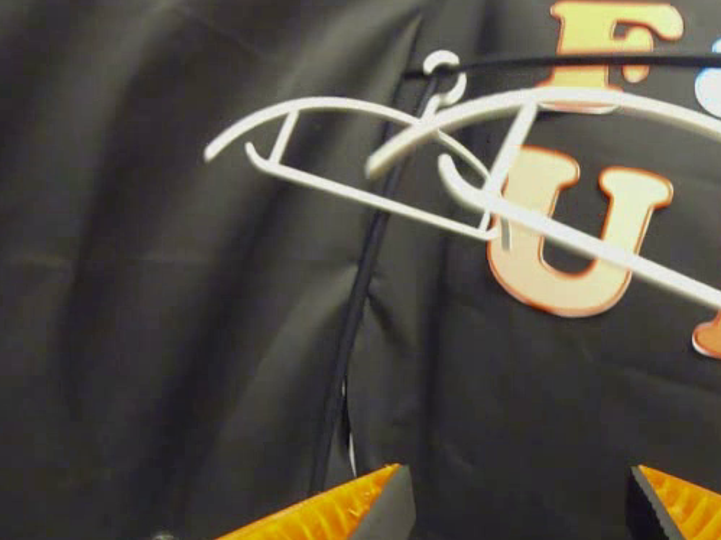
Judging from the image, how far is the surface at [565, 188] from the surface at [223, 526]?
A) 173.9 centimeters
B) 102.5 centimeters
B)
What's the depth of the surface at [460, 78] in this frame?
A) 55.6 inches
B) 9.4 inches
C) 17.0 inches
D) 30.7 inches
C)
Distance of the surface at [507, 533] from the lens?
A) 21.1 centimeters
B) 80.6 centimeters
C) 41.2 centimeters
B)
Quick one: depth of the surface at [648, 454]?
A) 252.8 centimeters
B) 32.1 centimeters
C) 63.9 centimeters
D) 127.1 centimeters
C)
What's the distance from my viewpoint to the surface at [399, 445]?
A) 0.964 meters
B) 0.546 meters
A)
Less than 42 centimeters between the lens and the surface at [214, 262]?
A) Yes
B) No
B)
